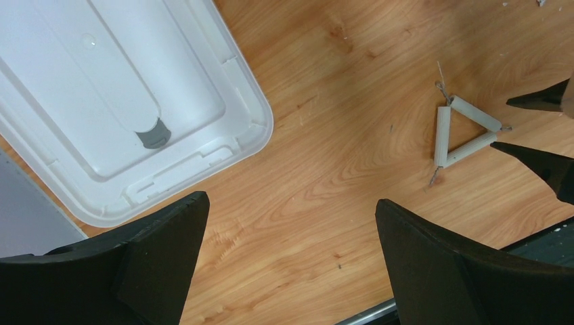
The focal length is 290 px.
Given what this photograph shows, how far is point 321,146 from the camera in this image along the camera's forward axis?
0.280m

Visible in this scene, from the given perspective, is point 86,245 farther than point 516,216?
No

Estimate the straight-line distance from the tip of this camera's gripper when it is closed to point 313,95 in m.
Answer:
0.142

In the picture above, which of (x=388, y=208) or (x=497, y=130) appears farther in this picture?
(x=497, y=130)

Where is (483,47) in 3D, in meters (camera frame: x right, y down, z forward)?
(0.167, -0.103, 0.252)

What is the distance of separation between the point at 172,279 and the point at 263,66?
0.643 feet

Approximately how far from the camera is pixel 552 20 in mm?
246

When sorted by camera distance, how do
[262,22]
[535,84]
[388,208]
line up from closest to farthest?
[388,208] < [262,22] < [535,84]

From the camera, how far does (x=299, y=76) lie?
0.847 feet

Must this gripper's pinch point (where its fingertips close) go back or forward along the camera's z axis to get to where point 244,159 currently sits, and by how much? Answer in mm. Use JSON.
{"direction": "forward", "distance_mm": 135}

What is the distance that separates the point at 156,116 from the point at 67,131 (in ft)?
0.285

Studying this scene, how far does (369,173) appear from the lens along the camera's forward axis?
29.0cm

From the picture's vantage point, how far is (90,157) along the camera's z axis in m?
0.278

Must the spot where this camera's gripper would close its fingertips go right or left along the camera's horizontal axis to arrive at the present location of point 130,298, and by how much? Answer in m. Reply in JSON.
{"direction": "left", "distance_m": 0.045}

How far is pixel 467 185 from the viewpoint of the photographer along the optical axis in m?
0.297

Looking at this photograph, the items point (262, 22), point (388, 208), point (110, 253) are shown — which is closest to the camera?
point (110, 253)

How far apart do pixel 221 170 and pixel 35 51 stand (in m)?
0.184

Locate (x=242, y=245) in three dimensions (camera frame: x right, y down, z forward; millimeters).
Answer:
(-54, 86, 316)

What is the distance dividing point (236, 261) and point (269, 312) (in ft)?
0.271

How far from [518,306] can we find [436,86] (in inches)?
9.67

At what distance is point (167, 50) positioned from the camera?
0.247m

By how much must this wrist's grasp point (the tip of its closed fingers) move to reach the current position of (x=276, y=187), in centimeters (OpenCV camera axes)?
(-1.5, 0.3, 14.4)

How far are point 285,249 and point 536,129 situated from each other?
0.276 meters

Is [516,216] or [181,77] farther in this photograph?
[516,216]

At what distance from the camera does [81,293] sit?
6.2cm

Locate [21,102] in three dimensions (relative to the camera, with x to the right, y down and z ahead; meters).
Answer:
(-0.239, -0.056, 0.255)

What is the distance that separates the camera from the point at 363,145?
0.280 meters
